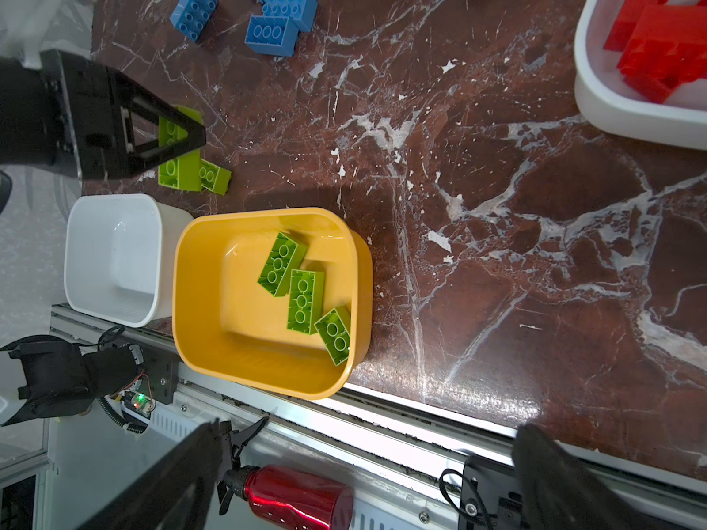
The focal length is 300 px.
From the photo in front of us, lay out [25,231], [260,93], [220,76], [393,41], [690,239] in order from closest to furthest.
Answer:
[690,239]
[393,41]
[260,93]
[220,76]
[25,231]

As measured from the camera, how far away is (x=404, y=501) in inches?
11.48

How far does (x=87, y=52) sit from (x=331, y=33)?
2.150 feet

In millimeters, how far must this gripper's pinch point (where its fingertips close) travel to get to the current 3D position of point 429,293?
210

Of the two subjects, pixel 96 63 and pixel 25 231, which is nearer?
pixel 96 63

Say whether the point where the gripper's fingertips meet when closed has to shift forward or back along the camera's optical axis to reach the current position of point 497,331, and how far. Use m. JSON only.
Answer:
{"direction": "forward", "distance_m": 0.168}

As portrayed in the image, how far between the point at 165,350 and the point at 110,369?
72mm

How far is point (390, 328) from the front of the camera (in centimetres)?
30.7

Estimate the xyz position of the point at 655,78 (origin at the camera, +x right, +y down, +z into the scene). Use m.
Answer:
(0.203, -0.118, 0.196)

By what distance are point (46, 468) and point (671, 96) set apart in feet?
3.553

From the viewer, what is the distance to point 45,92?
0.186m

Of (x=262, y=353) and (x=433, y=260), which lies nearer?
(x=433, y=260)

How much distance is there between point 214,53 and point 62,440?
0.742 metres

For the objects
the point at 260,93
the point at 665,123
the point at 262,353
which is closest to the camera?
the point at 665,123

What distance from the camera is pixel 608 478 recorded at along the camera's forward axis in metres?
0.225

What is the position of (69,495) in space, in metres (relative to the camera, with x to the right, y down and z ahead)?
(-0.550, 0.418, 0.592)

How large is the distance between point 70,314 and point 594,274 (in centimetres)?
85.5

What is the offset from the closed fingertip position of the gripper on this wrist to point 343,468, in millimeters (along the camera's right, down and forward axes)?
(-12, 156, 229)

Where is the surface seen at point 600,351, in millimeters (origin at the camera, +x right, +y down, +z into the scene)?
(194, 64, 228)

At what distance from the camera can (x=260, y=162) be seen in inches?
15.58

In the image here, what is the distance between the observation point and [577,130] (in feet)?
0.785

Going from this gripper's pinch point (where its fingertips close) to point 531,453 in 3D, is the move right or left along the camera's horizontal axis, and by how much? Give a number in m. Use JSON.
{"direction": "right", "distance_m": 0.048}

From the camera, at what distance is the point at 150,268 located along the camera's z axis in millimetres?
491

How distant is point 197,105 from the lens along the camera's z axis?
1.495ft

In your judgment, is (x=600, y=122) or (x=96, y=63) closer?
(x=96, y=63)

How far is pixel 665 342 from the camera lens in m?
0.211

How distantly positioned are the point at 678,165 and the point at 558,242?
0.089 metres
